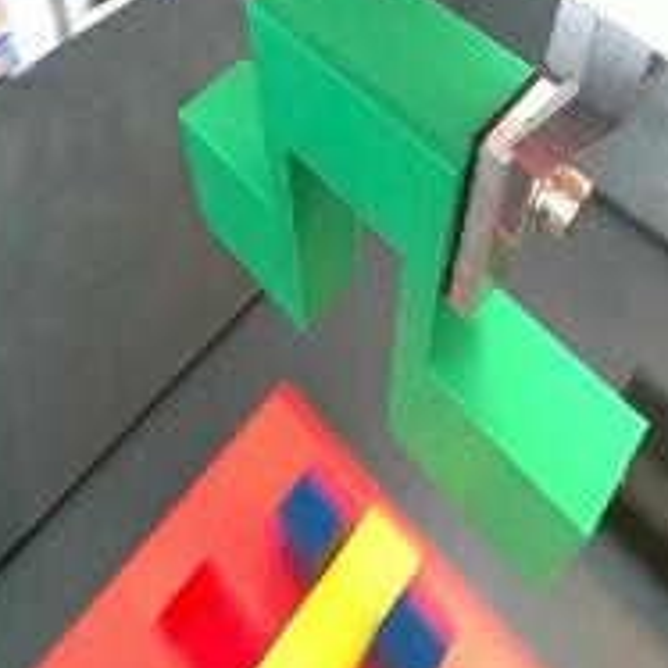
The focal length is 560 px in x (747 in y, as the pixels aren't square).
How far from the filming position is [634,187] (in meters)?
0.536

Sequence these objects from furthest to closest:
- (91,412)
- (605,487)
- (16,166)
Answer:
(91,412) → (16,166) → (605,487)

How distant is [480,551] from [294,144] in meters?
0.316

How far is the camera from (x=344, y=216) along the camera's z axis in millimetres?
202

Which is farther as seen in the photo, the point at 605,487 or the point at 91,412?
the point at 91,412

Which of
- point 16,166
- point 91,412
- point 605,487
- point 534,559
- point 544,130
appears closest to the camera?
point 544,130

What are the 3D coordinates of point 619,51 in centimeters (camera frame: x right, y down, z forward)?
(4.5, -3.3, 8.5)

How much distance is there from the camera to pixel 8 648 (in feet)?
1.235

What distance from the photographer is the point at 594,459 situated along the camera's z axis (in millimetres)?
150

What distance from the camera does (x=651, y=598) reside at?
1.282ft

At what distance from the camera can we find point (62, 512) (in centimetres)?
41.7

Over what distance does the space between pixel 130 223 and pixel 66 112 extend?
0.242 feet

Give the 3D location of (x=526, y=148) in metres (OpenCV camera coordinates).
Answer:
(0.037, -0.027, 0.105)

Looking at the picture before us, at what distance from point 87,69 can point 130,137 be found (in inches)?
1.81

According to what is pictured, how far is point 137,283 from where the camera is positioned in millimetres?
434

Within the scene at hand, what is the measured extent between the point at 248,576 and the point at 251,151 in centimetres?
21.6

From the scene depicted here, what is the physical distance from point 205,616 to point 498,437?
11.05 inches

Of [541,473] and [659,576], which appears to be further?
[659,576]

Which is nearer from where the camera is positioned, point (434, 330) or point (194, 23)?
point (434, 330)

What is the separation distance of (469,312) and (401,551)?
8.20 inches

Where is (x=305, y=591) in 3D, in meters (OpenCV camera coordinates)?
(-0.016, 0.112, 0.330)

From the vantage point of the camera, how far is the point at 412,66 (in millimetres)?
126

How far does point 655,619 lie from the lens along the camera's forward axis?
384 mm
